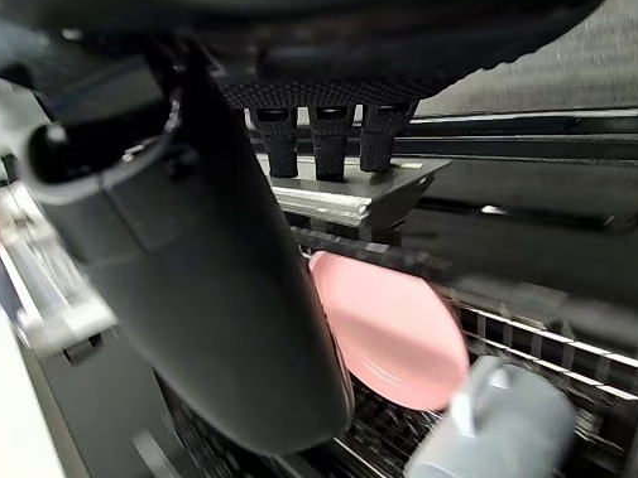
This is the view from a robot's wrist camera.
### distance camera the spot at [447, 377]
Measure in m. Round it. Tell me briefly.
The depth of the spot at [447, 377] is 0.32 meters.

### I'm checking: the spot at [379, 146] further than 0.1 meters from the camera? Write 1 for yes and 0 for no.
1

### What's the camera depth reading for the spot at [263, 445] in m? Round it. Use a full sentence.
The range from the camera to the spot at [263, 445] is 0.08 meters.

### What's the distance to the spot at [262, 448] from the camera position in m? Round it. Use a full sentence.
In camera coordinates, the spot at [262, 448] has a depth of 0.08 meters.

### Can you tell me which is farther away, the spot at [254, 308] or the spot at [387, 194]? Use a full sentence.
Comparing how far the spot at [254, 308] and the spot at [387, 194] are from the camera, the farther is the spot at [387, 194].

### Say the depth of the spot at [279, 326]. Measure in m. Round it. Use a full sentence.
The spot at [279, 326] lies at roughly 0.07 meters from the camera.

